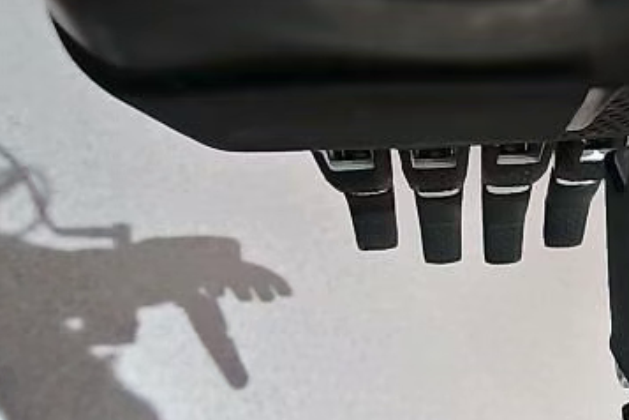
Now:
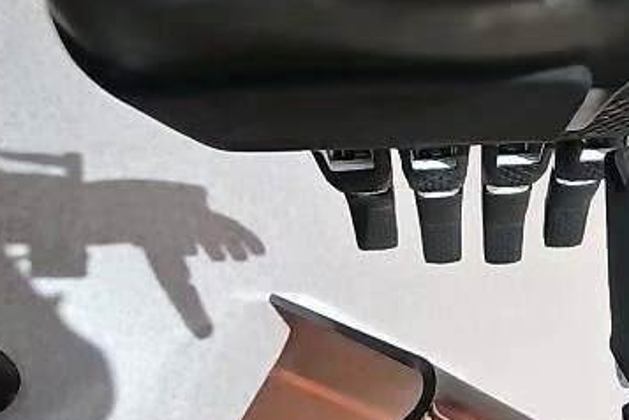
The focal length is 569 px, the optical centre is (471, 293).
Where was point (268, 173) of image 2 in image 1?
[291, 344]
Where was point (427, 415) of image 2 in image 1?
out of view
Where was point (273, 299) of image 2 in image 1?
out of view
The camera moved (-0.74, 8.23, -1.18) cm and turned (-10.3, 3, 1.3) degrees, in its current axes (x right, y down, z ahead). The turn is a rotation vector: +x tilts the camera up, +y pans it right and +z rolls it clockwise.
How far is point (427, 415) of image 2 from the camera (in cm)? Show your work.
In image 1: out of view, so can't triangulate
Depth by eye: about 33.3 cm
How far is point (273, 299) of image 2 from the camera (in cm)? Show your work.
In image 1: out of view, so can't triangulate
Depth by eye: about 63.3 cm
